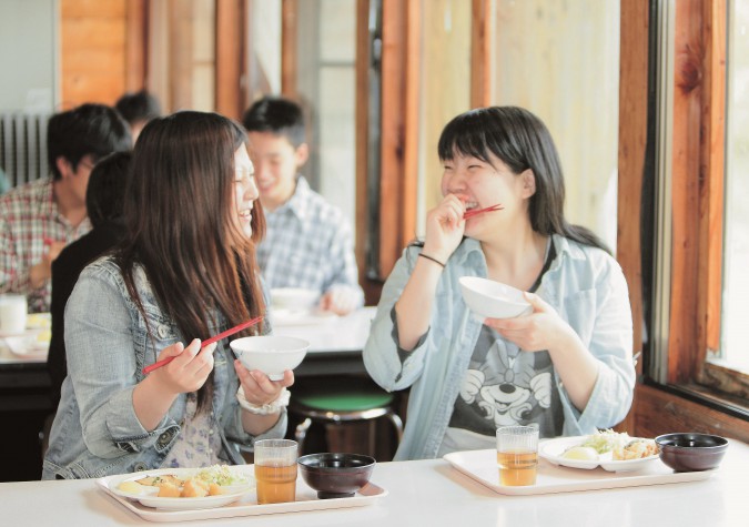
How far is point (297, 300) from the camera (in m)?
3.49
